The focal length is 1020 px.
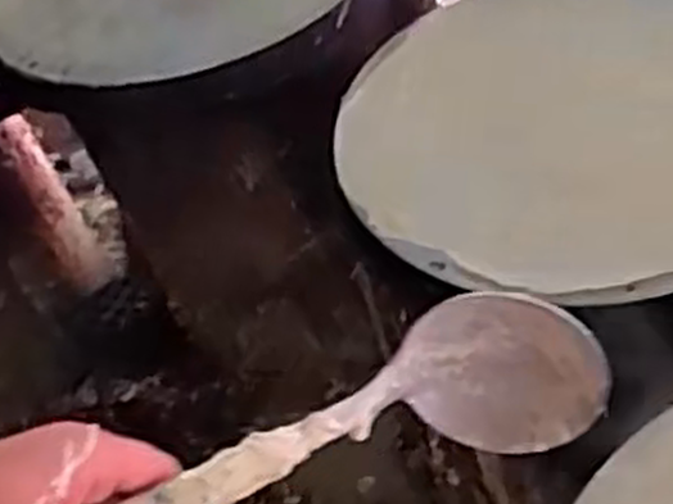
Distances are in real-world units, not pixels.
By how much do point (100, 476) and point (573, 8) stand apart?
2.013 feet

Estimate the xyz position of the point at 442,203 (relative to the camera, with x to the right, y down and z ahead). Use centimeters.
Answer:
(8.1, -3.7, 76.6)

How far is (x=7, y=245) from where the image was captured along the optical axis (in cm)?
125.7

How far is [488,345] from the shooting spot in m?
0.482

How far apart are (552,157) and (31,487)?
1.611ft

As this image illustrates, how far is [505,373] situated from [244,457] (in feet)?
0.424

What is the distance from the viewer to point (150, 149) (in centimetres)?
105.2

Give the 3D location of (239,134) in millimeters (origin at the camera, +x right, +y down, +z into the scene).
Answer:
(-85, -111, 996)

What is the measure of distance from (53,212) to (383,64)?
0.609 meters

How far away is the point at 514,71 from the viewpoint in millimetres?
835

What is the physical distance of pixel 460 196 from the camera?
2.517 ft

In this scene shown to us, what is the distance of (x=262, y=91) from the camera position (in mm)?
935

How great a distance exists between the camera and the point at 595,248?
0.727 m

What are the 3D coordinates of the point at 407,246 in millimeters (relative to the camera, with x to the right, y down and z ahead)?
(53, -4, 733)

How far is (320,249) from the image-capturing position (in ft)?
3.696

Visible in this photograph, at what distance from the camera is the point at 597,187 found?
755mm
